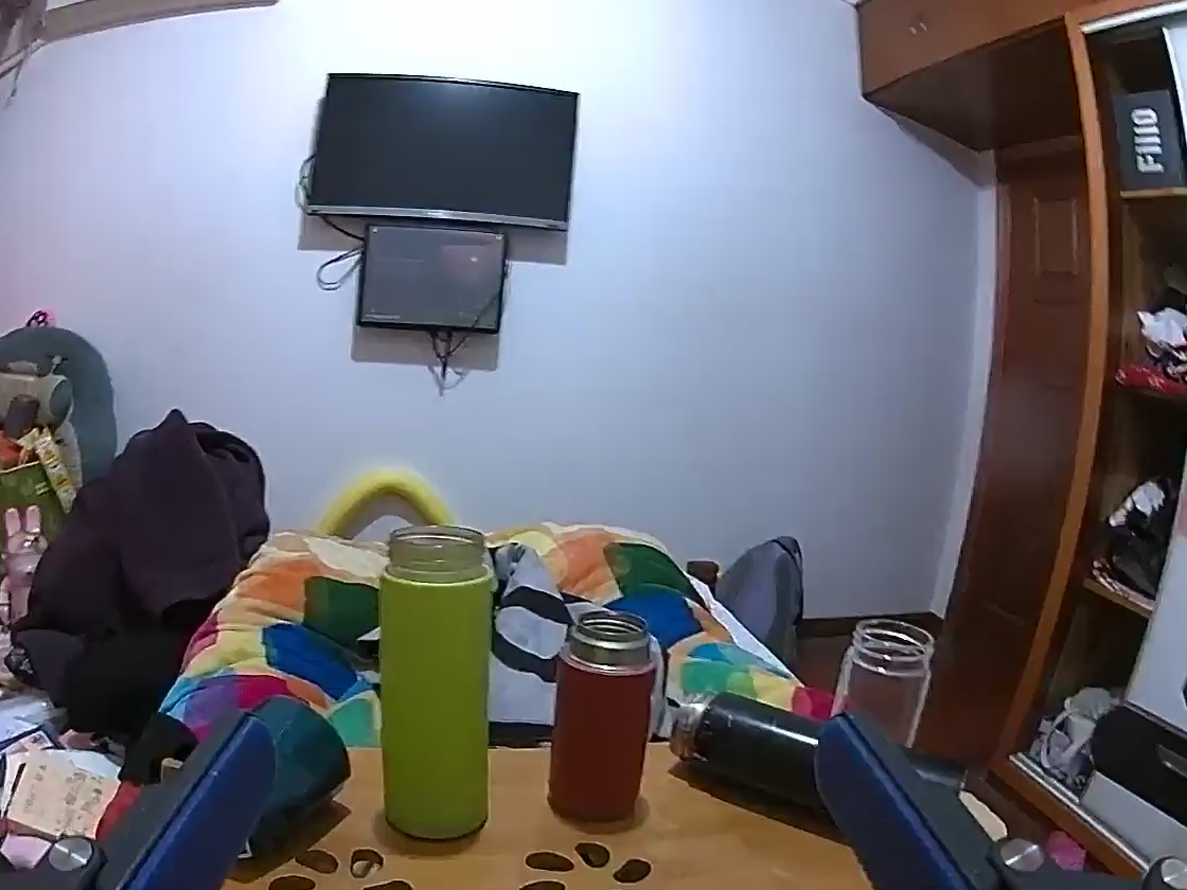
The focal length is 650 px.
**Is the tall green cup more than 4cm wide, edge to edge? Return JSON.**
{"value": true}

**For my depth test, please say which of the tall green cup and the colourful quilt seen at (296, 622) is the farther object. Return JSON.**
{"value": "colourful quilt"}

